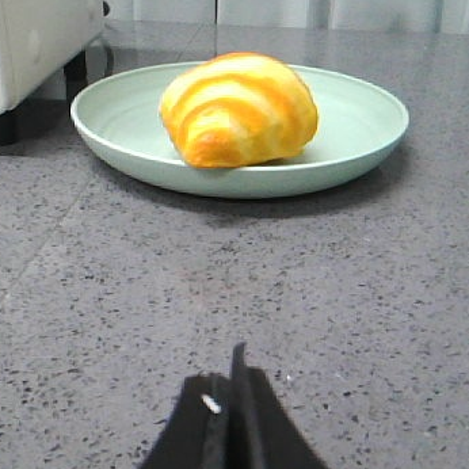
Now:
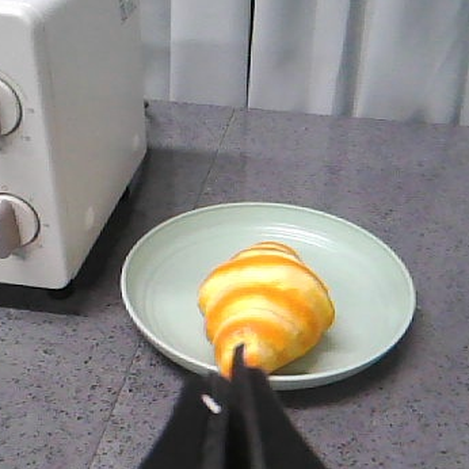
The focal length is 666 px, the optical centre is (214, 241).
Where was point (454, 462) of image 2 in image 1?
[466, 253]
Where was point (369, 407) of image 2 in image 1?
[362, 215]
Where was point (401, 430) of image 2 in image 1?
[401, 231]
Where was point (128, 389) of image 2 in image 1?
[79, 207]
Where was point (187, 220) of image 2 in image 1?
[150, 74]
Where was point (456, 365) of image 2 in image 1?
[458, 184]
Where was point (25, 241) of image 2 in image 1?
out of view
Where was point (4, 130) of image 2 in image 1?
out of view
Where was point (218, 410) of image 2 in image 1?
on the gripper
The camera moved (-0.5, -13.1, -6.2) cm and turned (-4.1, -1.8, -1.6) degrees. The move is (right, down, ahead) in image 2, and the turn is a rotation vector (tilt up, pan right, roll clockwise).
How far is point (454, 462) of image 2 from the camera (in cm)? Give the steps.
Match in image 1: (466, 253)
Lens distortion: small
With the camera's turn undone = (466, 253) rotated by (4.1, 1.8, 1.6) degrees = (491, 213)
Shift in y = 213 - 462 = -249 px
Pixels from centre = 213 - 241 = -28 px
Depth = (focal length * move down - pixels from centre * move ahead) / shift = (666 * (-13.1) - (-28) * (-6.2)) / (-249) = (-8724.6 - 173.6) / (-249) = -8898.2 / (-249) = 35.7 cm
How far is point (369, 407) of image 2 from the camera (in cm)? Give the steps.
Match in image 1: (362, 215)
Lens distortion: small
With the camera's turn undone = (362, 215) rotated by (4.1, 1.8, 1.6) degrees = (386, 171)
Shift in y = 171 - 407 = -236 px
Pixels from centre = 171 - 241 = -70 px
Depth = (focal length * move down - pixels from centre * move ahead) / shift = (666 * (-13.1) - (-70) * (-6.2)) / (-236) = (-8724.6 - 434) / (-236) = -9158.6 / (-236) = 38.8 cm
